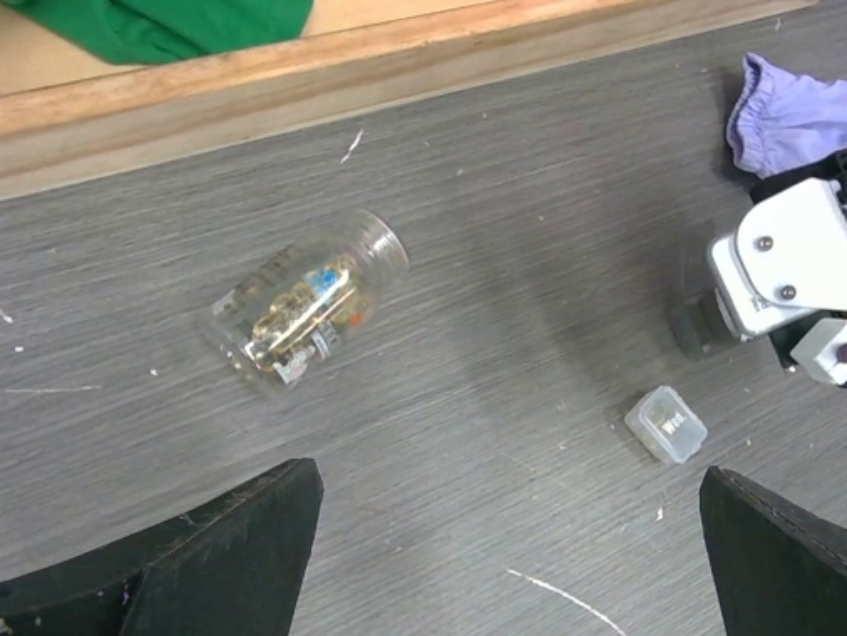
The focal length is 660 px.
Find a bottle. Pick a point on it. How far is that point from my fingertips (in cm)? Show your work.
Where the fingertips would meet: pixel (507, 476), depth ≈ 14.9 cm
Bottle: pixel (288, 318), depth ≈ 28.6 cm
Ahead = object depth - fingertip depth = 28.6 - 14.9 = 13.7 cm
Right of the fingertips ≈ -9.8 cm
Down from the fingertips ≈ -5.3 cm
Distance = √(ahead² + right² + down²) = √(13.7² + (-9.8)² + (-5.3)²) = 17.7 cm
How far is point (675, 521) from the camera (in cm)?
38.3
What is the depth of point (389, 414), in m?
0.341
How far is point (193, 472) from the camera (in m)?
0.306
